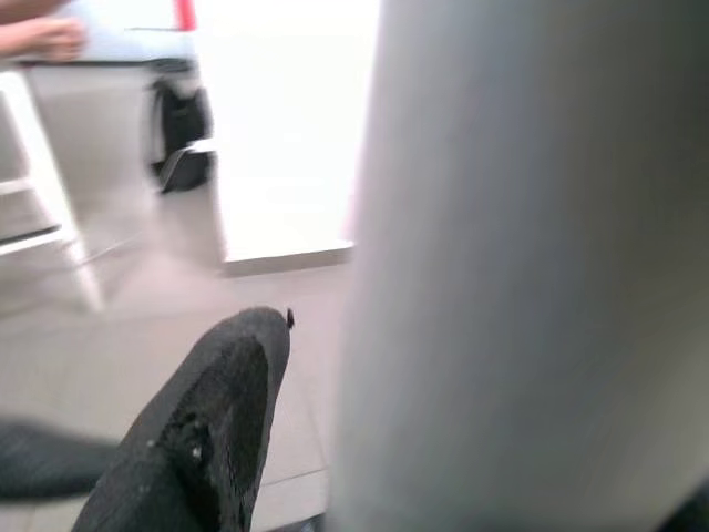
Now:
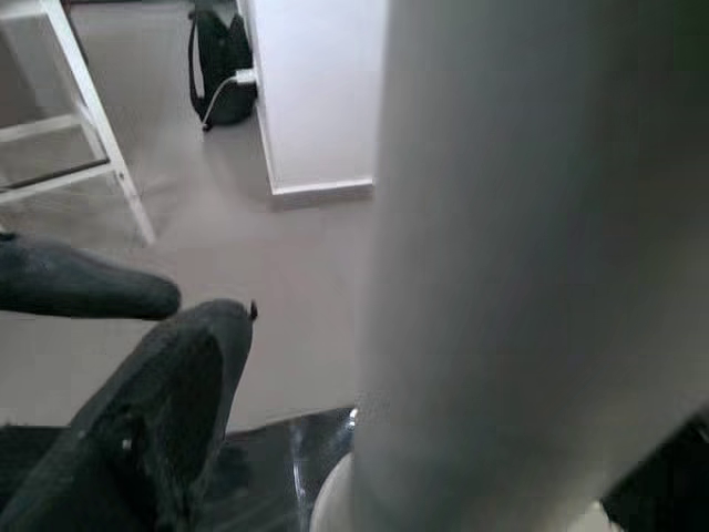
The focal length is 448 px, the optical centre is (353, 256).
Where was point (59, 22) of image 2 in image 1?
[17, 98]
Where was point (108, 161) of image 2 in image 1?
[59, 226]
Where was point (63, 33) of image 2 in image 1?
[21, 108]
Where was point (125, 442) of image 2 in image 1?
on the gripper
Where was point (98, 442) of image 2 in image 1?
on the gripper
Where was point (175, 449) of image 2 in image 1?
on the gripper
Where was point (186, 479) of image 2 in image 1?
on the gripper
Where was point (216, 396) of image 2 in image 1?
on the gripper
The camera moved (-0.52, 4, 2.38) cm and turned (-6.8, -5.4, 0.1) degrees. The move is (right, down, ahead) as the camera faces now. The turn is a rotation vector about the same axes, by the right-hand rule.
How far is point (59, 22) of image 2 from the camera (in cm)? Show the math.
In image 1: (17, 98)
Lens distortion: small
Without the rotation = (17, 98) rotated by (6.8, 5.4, -0.1) degrees = (64, 48)
Parallax in y = 48 - 22 = 26 px
Pixels from centre = 48 - 256 = -208 px
Depth = (focal length · move down - pixels from centre · move ahead) / parallax = (448 · 4 - (-208) · 2.38) / 26 = (1792 - (-495.04)) / 26 = 2287.04 / 26 = 88.0 cm
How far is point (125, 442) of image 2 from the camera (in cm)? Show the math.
In image 1: it moves with the camera, so can't triangulate
Estimated depth ≈ 6.1 cm
